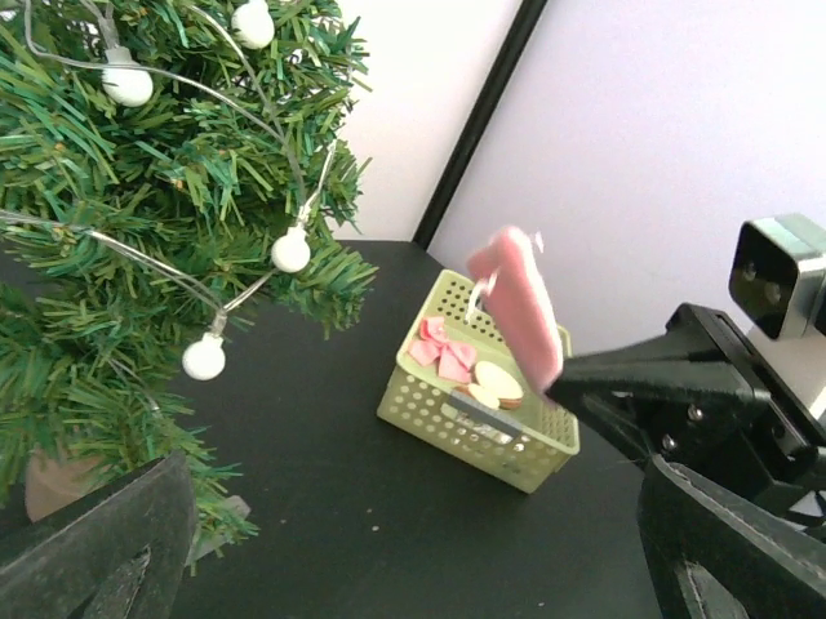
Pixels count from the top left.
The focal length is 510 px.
If this picture were projected onto a screen, which side would the bulb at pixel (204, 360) be on for the audience in front: left or right? Return JSON.
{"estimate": "left"}
Scanning this photo from bottom to top, which of the bulb or the ornament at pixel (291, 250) do you reach last? Return JSON.
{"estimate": "the ornament"}
Would cropping away the right half of the photo leave the bulb in it? Return JSON.
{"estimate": "yes"}
Going to the ornament and then back again, does the gripper move leftward first, in the camera's view? Return JSON.
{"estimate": "yes"}
If y coordinates were measured upward from the bottom edge of the photo, which of the bulb or the ornament would have the larger y? Return JSON.
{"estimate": "the ornament"}
